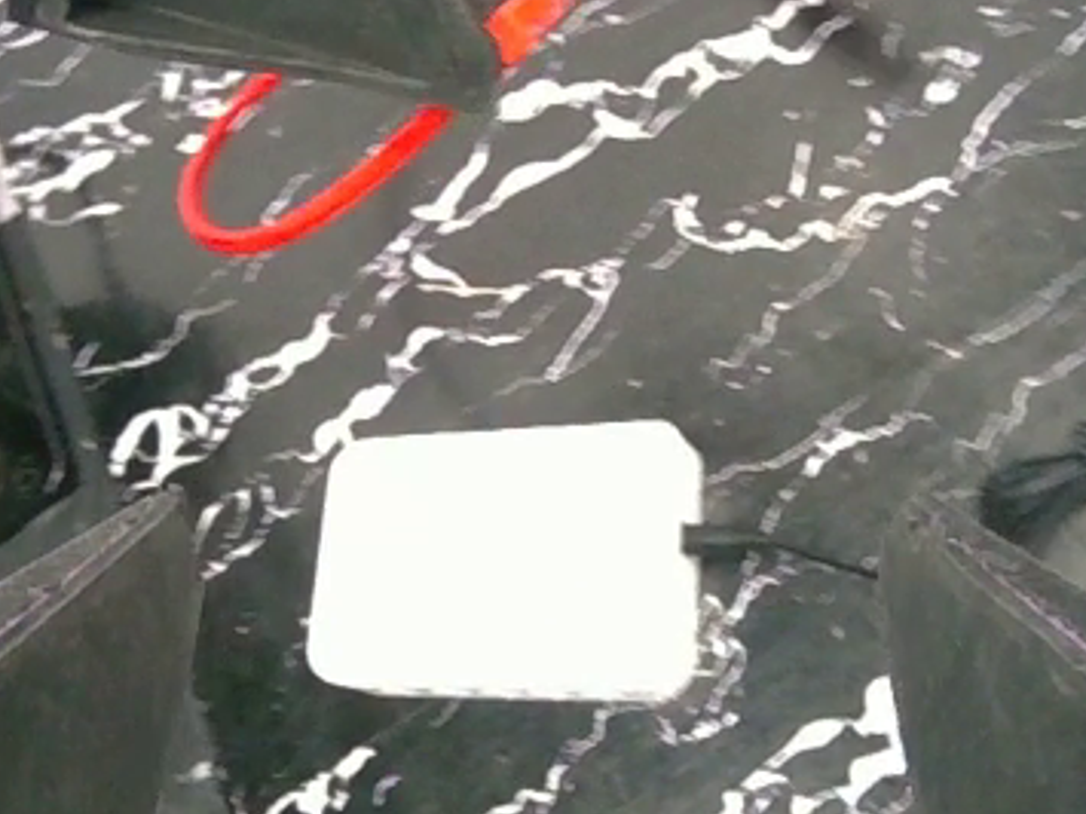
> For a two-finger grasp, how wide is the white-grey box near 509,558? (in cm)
~7.1cm.
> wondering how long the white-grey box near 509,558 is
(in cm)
~10.5cm.
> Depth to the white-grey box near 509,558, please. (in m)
~0.351m.
